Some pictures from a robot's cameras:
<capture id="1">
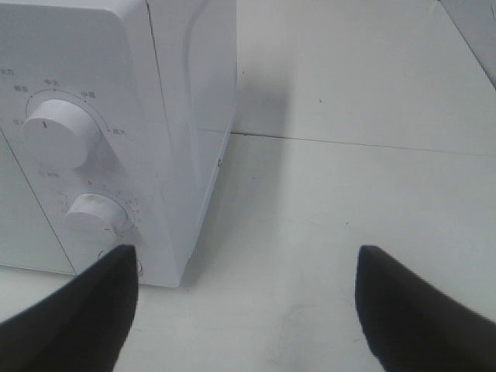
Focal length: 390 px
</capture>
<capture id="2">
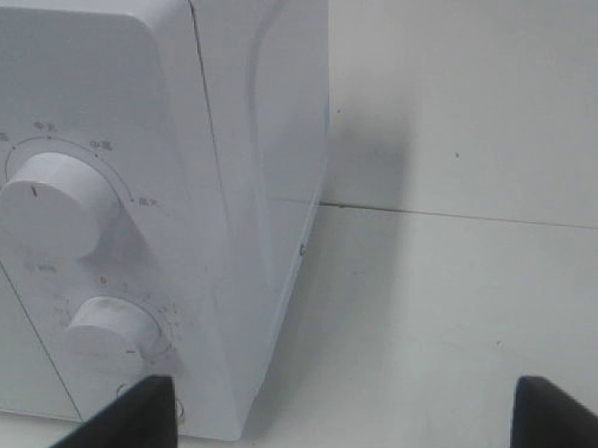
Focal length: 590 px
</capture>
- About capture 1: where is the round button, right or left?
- Left.
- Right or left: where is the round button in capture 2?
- Left.
